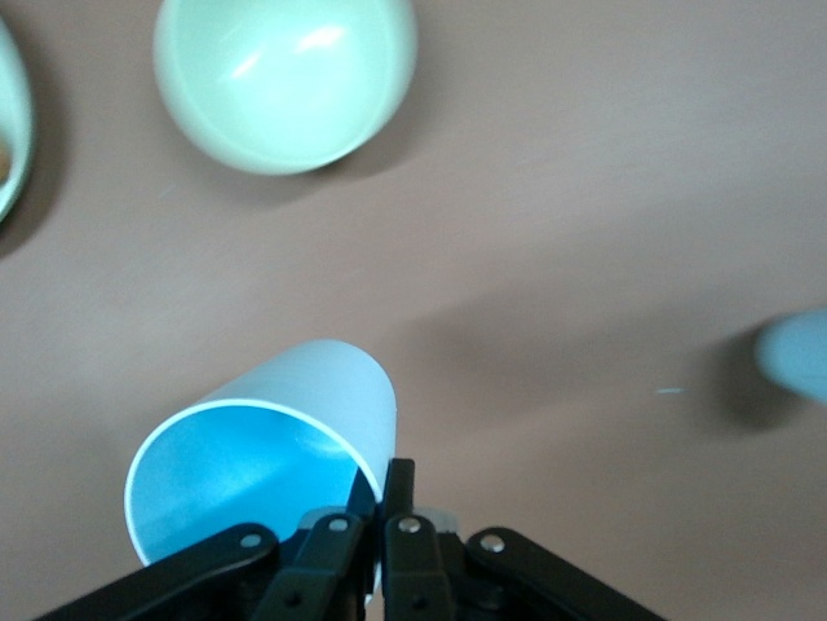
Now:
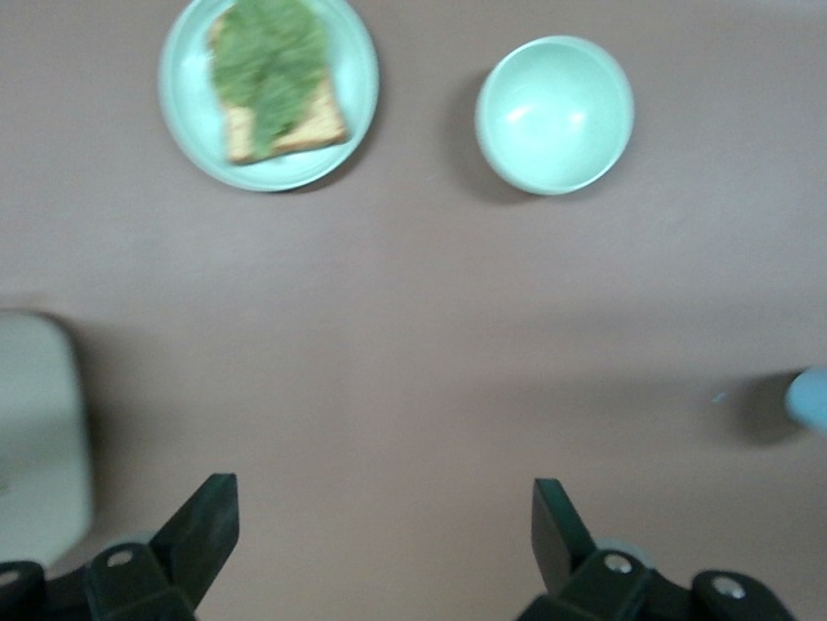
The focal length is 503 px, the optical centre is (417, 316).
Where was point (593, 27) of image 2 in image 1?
out of view
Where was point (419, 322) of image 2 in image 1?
hidden
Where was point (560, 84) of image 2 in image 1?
[300, 1]
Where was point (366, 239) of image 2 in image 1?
[102, 306]
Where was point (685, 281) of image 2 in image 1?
[578, 237]
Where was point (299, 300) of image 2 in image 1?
[35, 417]
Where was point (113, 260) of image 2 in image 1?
out of view
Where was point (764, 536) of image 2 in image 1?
[791, 557]
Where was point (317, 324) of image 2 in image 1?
[72, 442]
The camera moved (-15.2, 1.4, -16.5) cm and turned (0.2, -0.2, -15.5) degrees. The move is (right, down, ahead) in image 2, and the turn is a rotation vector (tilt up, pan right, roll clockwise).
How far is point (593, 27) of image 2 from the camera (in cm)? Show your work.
Same point in image 1: out of view, so can't triangulate
Depth by eye ≈ 48.8 cm
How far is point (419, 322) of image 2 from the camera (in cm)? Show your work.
Same point in image 1: hidden, so can't triangulate
Depth by eye ≈ 51.2 cm
